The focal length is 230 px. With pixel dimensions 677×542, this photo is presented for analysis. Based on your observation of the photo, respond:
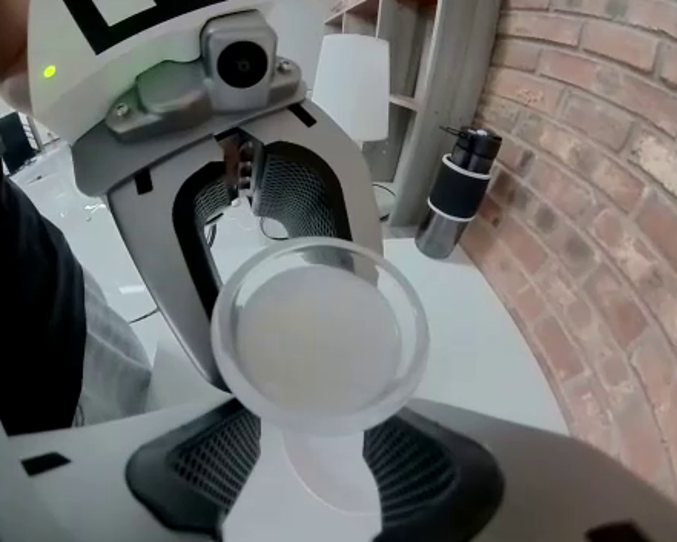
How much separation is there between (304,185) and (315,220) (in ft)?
0.066

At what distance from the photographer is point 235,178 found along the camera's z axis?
0.401ft

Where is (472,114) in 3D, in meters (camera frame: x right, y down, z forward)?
(0.283, -0.323, 0.407)

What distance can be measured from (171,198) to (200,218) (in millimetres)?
18

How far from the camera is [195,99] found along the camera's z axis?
8.1 cm

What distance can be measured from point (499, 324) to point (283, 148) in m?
0.452

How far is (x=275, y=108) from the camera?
0.105 meters

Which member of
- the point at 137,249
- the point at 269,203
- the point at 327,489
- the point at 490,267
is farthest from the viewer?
the point at 490,267

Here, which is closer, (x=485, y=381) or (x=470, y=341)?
(x=485, y=381)

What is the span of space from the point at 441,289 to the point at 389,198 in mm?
343

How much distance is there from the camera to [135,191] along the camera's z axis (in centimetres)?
8.1

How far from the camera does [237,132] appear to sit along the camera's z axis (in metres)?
0.104

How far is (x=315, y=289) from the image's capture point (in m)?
0.058

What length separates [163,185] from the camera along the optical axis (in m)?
0.087

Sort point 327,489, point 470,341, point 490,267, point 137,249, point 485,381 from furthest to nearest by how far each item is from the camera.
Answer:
point 490,267 > point 470,341 > point 485,381 > point 327,489 > point 137,249

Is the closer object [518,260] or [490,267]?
[518,260]

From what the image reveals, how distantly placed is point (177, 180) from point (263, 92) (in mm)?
61

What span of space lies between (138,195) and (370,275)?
10.8cm

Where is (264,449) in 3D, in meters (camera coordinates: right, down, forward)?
(-0.078, 0.200, 0.211)

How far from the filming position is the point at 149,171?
3.33 inches

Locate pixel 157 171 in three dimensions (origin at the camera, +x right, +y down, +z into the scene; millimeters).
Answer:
(-84, -49, 86)

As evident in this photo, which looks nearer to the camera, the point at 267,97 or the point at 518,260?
the point at 267,97

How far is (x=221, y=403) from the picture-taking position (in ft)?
0.195
